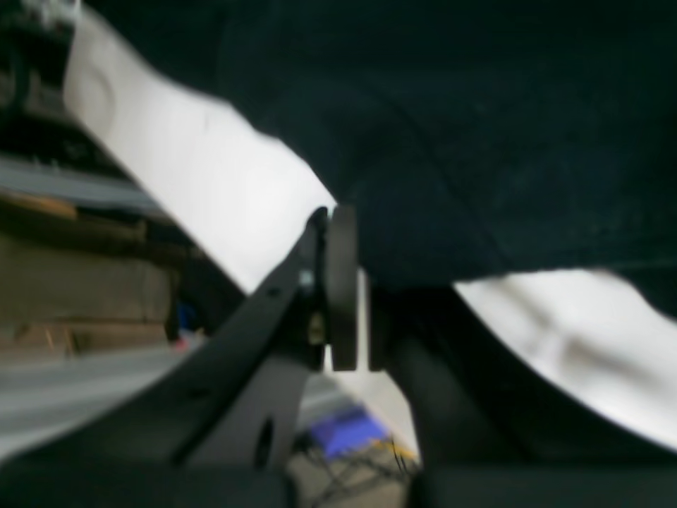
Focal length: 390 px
### From this vantage point, how far off is the spot at pixel column 369, row 386?
20.8 cm or so.

### Estimate the distance from the camera to the counter seen at column 217, row 176.
About 33.4 cm.

### Please tell me the depth of the spot at pixel column 20, row 263 as seen from the camera.
The spot at pixel column 20, row 263 sits about 85.9 cm away.

### Compute the norm of the vector from the spot at pixel column 369, row 386 to the counter seen at column 217, row 176.
About 22.2 cm apart.

